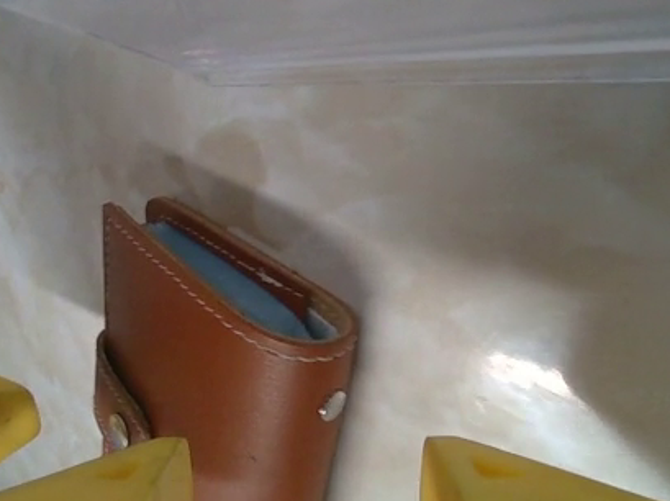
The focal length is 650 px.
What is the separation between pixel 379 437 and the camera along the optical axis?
0.443 feet

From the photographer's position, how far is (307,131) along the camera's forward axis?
4.97 inches

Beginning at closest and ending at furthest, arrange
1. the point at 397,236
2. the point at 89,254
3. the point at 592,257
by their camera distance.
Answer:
the point at 592,257 → the point at 397,236 → the point at 89,254

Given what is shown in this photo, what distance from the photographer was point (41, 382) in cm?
27.5

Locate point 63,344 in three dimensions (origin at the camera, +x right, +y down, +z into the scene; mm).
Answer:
(-106, 37, 247)

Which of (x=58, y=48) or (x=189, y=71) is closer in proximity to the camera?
(x=189, y=71)

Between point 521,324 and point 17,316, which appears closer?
point 521,324

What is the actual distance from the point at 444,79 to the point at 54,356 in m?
0.213

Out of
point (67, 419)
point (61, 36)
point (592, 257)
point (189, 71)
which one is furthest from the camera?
point (67, 419)

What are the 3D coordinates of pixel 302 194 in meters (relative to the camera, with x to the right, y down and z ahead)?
(-0.007, -0.012, 0.132)

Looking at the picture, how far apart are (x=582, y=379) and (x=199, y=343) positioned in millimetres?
74

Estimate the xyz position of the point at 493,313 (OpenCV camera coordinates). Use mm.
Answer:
(26, 10, 108)

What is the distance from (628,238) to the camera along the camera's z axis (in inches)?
3.54

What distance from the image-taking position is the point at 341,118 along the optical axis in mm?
119

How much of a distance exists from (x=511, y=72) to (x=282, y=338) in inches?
2.35

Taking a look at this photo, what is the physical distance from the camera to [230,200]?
149mm

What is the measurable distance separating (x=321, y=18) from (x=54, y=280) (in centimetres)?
16.7

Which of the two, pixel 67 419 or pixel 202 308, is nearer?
pixel 202 308

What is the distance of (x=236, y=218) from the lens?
0.150m

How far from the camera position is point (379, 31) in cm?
10.8

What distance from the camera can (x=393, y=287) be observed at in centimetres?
12.2

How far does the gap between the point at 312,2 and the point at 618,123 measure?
0.059m
